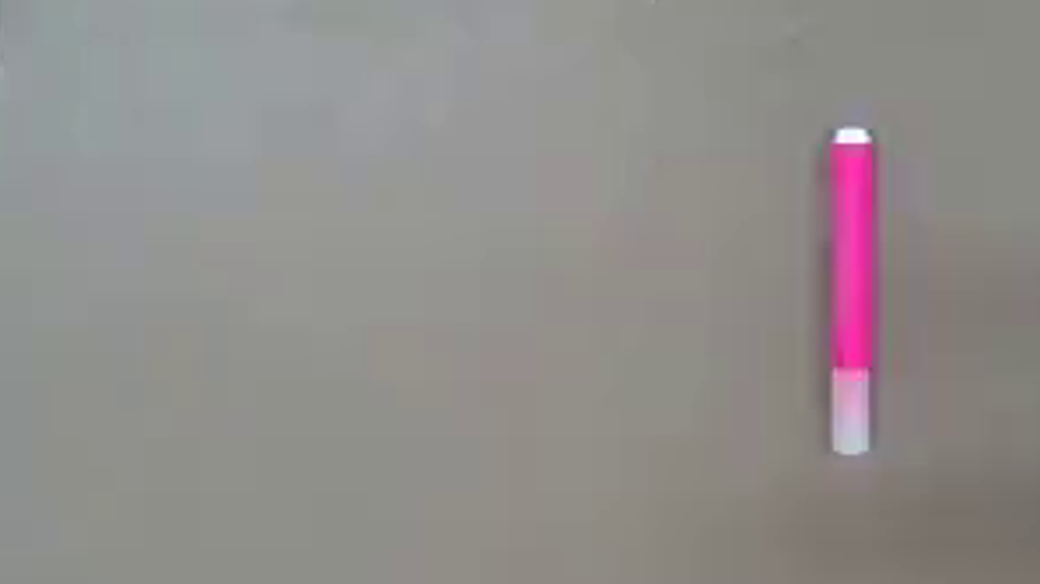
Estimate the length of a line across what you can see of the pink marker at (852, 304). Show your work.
True span ≈ 13.2 cm
Opposite edges: (852, 127), (852, 452)
Span in the image = 452 - 127 = 325 px
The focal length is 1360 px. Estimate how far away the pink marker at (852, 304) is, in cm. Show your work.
Distance from the camera = focal length · true span / span in the image = 1360 · 13.2 / 325 = 55.2 cm
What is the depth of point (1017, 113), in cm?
54.6
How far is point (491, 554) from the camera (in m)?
0.588
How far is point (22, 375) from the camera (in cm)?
57.0
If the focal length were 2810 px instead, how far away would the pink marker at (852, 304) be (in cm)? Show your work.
Distance from the camera = focal length · true span / span in the image = 2810 · 13.2 / 325 = 114.1 cm
